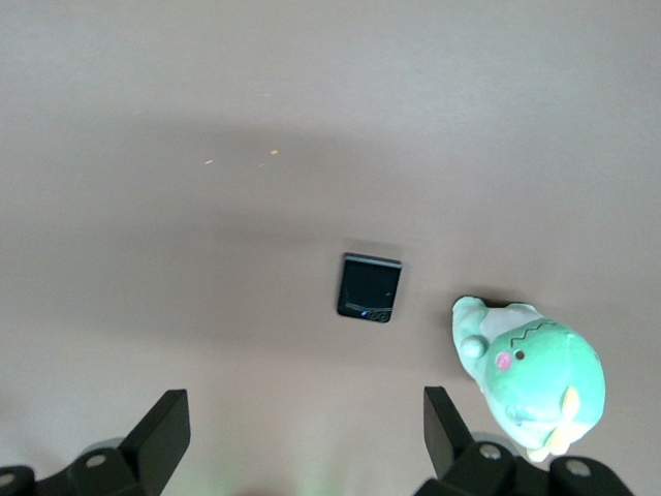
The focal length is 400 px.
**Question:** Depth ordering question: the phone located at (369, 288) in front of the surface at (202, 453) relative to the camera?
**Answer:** Yep.

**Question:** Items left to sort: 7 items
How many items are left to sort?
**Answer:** There are 7 items left to sort.

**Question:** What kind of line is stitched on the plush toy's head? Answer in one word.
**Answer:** Zigzag

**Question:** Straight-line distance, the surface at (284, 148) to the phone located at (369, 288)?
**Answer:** 20.0 cm.

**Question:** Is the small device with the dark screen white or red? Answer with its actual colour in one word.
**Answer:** Black

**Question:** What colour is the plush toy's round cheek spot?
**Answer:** Pink

